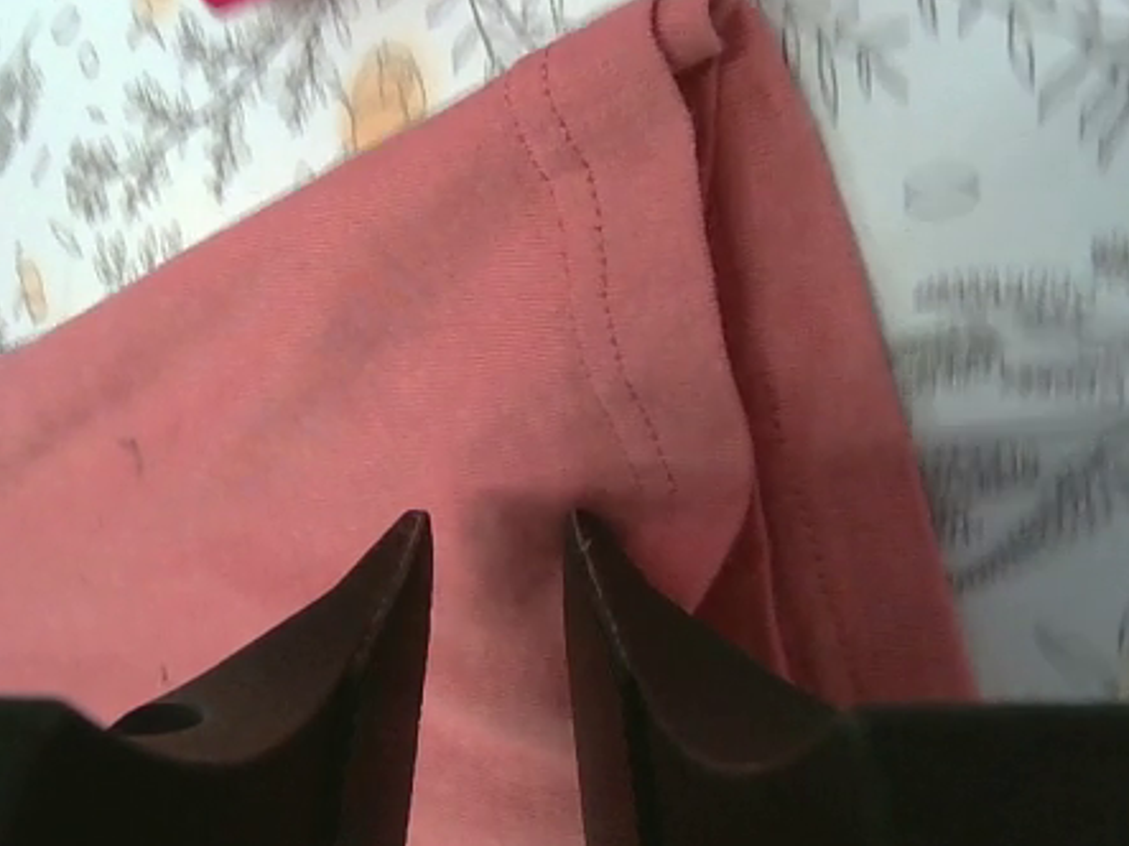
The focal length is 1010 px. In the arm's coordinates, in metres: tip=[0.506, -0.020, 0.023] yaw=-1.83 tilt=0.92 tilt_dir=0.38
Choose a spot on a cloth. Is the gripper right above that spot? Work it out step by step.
Cloth: pixel (582, 291)
Where the gripper would land: (525, 524)
Error right in the picture: about 0.012 m
Error up in the picture: about 0.036 m
Picture right, in the arm's axes = (cos(yaw), sin(yaw)) = (cos(-1.83), sin(-1.83)) = (-0.256, -0.967)
Picture up, in the arm's axes = (-sin(yaw), cos(yaw)) = (0.967, -0.256)
Move = error right * picture right + error up * picture up = 0.012 * (-0.256, -0.967) + 0.036 * (0.967, -0.256) = (0.032, -0.021) m
New position = tip + move = (0.506, -0.020) + (0.032, -0.021) = (0.538, -0.041) m
Distance to move = sqrt(0.032^2 + (-0.021)^2) = 0.038 m
Lined up (within 0.02 m)? 0.038 >= 0.02, so no
